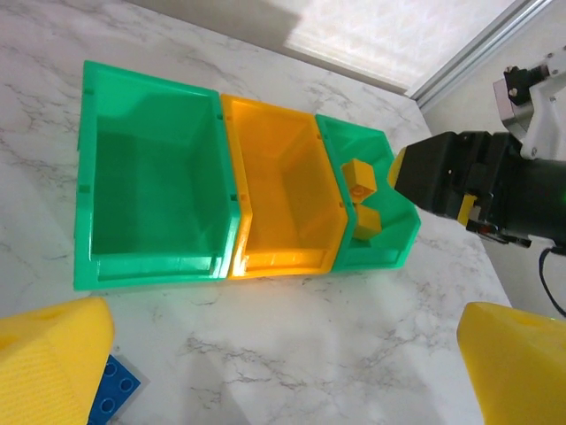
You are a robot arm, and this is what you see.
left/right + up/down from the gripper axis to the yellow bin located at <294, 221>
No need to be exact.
Move the gripper 1 centimetre right and 14 centimetres down.
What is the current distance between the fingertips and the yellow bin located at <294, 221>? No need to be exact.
Looks like 32 centimetres.
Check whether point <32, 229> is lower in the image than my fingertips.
No.
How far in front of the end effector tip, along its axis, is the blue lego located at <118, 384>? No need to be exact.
That'd be 8 centimetres.
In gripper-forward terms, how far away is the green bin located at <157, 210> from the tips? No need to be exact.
Approximately 23 centimetres.
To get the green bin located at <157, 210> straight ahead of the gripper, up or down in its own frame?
To aim directly at the green bin located at <157, 210>, the end effector must shift, in its own frame, down.
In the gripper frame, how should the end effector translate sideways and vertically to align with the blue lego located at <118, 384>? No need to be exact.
The sideways and vertical offset from the gripper's axis to the blue lego located at <118, 384> is 12 centimetres left and 15 centimetres down.
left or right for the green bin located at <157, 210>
Should be left.
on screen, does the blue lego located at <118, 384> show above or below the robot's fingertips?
The blue lego located at <118, 384> appears below the robot's fingertips in the picture.
